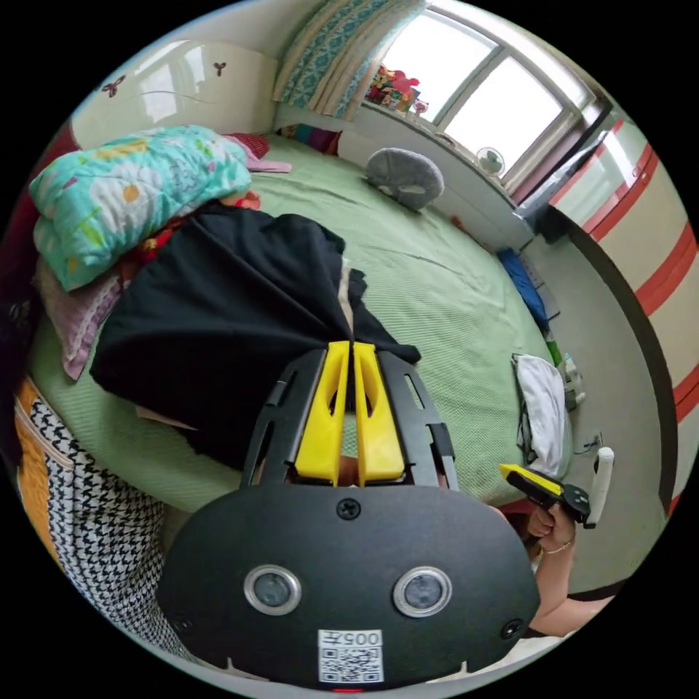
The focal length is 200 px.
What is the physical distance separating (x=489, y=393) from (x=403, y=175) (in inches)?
44.82

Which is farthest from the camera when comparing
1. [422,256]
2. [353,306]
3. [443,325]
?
[422,256]

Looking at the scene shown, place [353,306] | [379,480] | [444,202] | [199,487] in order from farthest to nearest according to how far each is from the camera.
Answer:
[444,202] > [353,306] > [199,487] > [379,480]

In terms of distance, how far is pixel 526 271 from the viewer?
1413mm

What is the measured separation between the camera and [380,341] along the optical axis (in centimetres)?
39.8

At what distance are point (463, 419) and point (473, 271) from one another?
85.5 centimetres

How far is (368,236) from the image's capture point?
59.2 cm

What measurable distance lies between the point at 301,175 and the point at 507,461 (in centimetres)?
128.3

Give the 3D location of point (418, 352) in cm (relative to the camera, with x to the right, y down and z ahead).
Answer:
(14.1, -0.5, 42.5)

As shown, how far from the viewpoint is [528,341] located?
2.809 ft

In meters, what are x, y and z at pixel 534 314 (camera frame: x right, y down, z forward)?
(1.366, -0.300, 1.156)

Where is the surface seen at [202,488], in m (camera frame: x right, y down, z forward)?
(-0.212, 0.188, 0.202)

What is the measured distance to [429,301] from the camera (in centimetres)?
55.7

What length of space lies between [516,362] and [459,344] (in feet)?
0.974

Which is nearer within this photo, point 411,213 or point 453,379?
point 453,379

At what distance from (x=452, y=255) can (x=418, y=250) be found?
324 millimetres

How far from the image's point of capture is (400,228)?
755 mm

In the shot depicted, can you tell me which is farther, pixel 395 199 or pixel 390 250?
pixel 395 199

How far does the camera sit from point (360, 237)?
56.9cm

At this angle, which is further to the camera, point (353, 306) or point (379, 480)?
point (353, 306)

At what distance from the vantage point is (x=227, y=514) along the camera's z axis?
4.3 centimetres

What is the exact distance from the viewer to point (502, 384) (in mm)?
552

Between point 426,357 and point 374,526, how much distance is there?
44.7 centimetres
